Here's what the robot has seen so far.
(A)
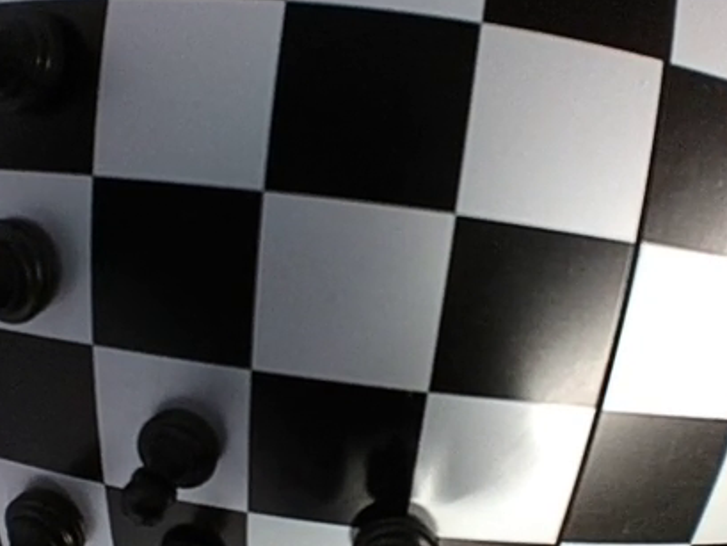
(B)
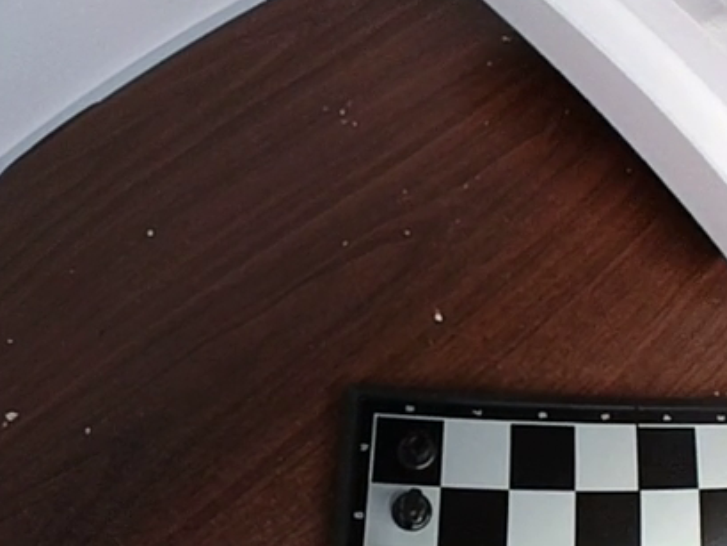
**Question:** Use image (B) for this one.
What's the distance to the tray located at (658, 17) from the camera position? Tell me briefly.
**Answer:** 0.352 m from the camera.

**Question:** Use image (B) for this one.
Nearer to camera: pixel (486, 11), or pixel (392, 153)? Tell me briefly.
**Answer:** Pixel (392, 153).

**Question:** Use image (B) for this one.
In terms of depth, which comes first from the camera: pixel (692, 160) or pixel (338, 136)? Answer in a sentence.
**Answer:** It looks like pixel (692, 160) is nearer.

